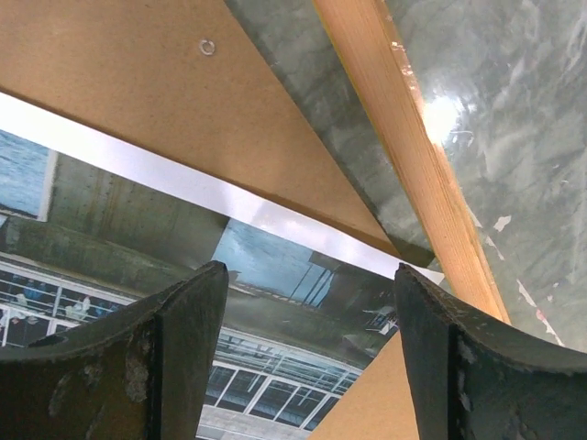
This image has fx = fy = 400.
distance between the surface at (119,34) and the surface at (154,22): 12 mm.
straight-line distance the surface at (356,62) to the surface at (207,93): 52 mm.
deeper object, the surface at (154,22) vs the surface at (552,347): The surface at (154,22).
